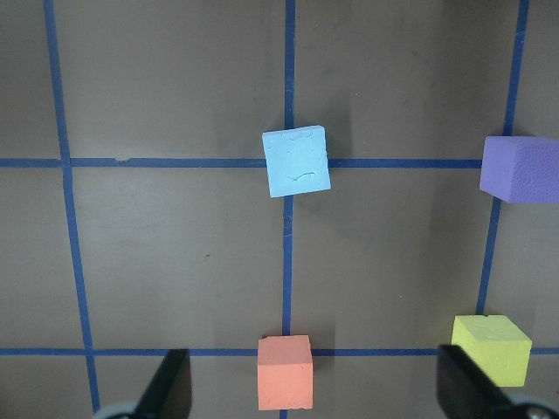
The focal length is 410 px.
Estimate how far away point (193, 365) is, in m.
0.516
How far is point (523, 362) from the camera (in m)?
0.448
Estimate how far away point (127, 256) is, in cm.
47.5
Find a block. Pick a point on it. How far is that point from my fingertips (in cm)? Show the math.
Where the fingertips would meet: at (311, 355), depth ≈ 16.0 cm
Block: at (284, 355), depth ≈ 46.6 cm
Forward = object depth - fingertip depth = 46.6 - 16.0 = 30.6 cm
Right of the fingertips ≈ -0.8 cm
Down from the fingertips ≈ 11.0 cm
Straight-line distance = √(forward² + right² + down²) = √(30.6² + (-0.8)² + 11.0²) = 32.5 cm
